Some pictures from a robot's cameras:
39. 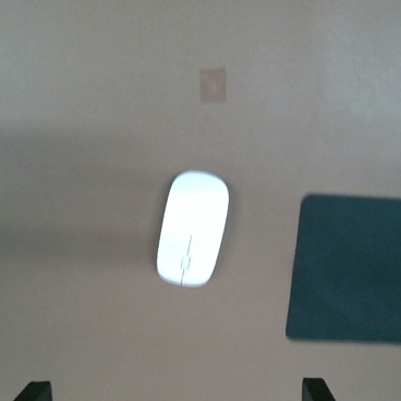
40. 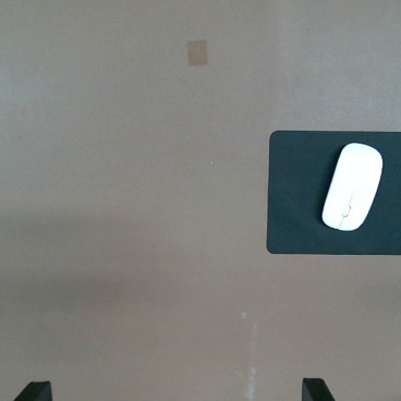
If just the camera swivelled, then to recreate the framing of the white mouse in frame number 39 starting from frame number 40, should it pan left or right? right
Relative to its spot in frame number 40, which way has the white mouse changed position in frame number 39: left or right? left
